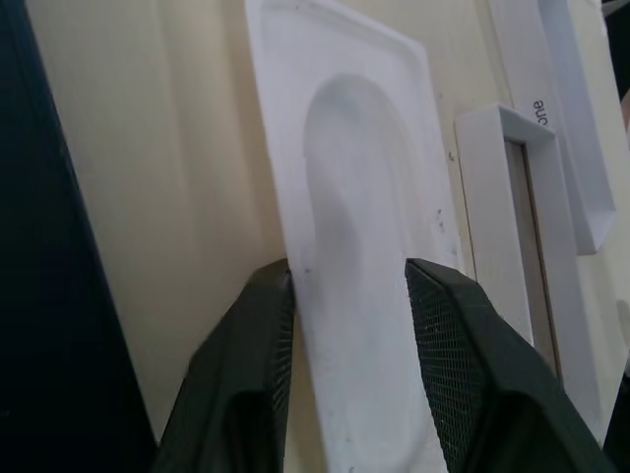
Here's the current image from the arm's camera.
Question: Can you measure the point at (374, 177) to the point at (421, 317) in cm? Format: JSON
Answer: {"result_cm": 6.7}

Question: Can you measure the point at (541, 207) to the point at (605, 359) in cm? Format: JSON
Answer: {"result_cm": 18.8}

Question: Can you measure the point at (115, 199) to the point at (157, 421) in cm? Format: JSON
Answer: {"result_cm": 4.5}

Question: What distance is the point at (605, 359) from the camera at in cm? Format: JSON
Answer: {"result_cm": 32.9}

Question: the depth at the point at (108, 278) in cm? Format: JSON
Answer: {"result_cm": 7.5}

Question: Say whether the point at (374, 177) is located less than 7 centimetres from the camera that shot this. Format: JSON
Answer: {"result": false}

